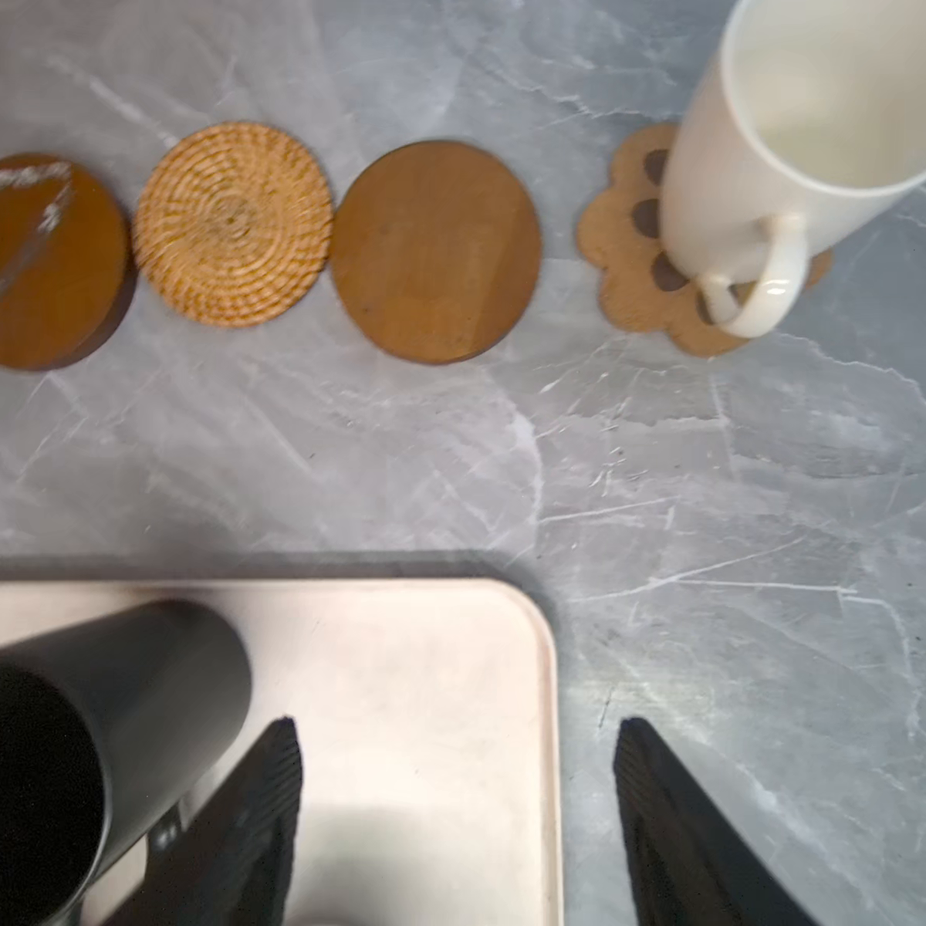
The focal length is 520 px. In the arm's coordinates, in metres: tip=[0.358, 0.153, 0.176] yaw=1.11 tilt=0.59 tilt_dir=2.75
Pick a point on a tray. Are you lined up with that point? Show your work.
Tray: pixel (410, 670)
Spot straight below the gripper: (487, 606)
Offset right in the picture ≈ -0.037 m
Offset up in the picture ≈ -0.029 m
Picture right, in the arm's axes = (cos(yaw), sin(yaw)) = (cos(1.11), sin(1.11)) = (0.445, 0.896)
Picture up, in the arm's axes = (-sin(yaw), cos(yaw)) = (-0.896, 0.445)
Move = offset right × picture right + offset up × picture up = -0.037 × (0.445, 0.896) + (-0.029) × (-0.896, 0.445) = (0.010, -0.046) m
Goal = tip + move = (0.358, 0.153) + (0.010, -0.046) = (0.368, 0.107) m
Distance to move = √(0.010² + (-0.046)²) = 0.047 m
Lined up (within 0.02 m)? 0.047 ≥ 0.02, so no
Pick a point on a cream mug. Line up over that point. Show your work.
Cream mug: pixel (836, 104)
Spot straight below the gripper: (487, 606)
Offset right in the picture ≈ 0.137 m
Offset up in the picture ≈ 0.192 m
Picture right, in the arm's axes = (cos(yaw), sin(yaw)) = (cos(1.11), sin(1.11)) = (0.445, 0.896)
Picture up, in the arm's axes = (-sin(yaw), cos(yaw)) = (-0.896, 0.445)
Move = offset right × picture right + offset up × picture up = 0.137 × (0.445, 0.896) + 0.192 × (-0.896, 0.445) = (-0.111, 0.208) m
Goal = tip + move = (0.358, 0.153) + (-0.111, 0.208) = (0.247, 0.361) m
Distance to move = √((-0.111)² + 0.208²) = 0.236 m
Lined up before the move (within 0.02 m)? 0.236 ≥ 0.02, so no
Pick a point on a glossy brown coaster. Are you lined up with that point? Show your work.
Glossy brown coaster: pixel (435, 252)
Spot straight below the gripper: (487, 606)
Offset right in the picture ≈ -0.028 m
Offset up in the picture ≈ 0.166 m
Picture right, in the arm's axes = (cos(yaw), sin(yaw)) = (cos(1.11), sin(1.11)) = (0.445, 0.896)
Picture up, in the arm's axes = (-sin(yaw), cos(yaw)) = (-0.896, 0.445)
Move = offset right × picture right + offset up × picture up = -0.028 × (0.445, 0.896) + 0.166 × (-0.896, 0.445) = (-0.161, 0.049) m
Goal = tip + move = (0.358, 0.153) + (-0.161, 0.049) = (0.197, 0.202) m
Distance to move = √((-0.161)² + 0.049²) = 0.168 m
Lined up (within 0.02 m)? 0.168 ≥ 0.02, so no
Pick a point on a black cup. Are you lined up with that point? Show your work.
Black cup: pixel (39, 750)
Spot straight below the gripper: (487, 606)
Offset right in the picture ≈ -0.188 m
Offset up in the picture ≈ -0.053 m
Picture right, in the arm's axes = (cos(yaw), sin(yaw)) = (cos(1.11), sin(1.11)) = (0.445, 0.896)
Picture up, in the arm's axes = (-sin(yaw), cos(yaw)) = (-0.896, 0.445)
Move = offset right × picture right + offset up × picture up = -0.188 × (0.445, 0.896) + (-0.053) × (-0.896, 0.445) = (-0.036, -0.192) m
Goal = tip + move = (0.358, 0.153) + (-0.036, -0.192) = (0.322, -0.039) m
Distance to move = √((-0.036)² + (-0.192)²) = 0.195 m
Lined up (within 0.02 m)? 0.195 ≥ 0.02, so no
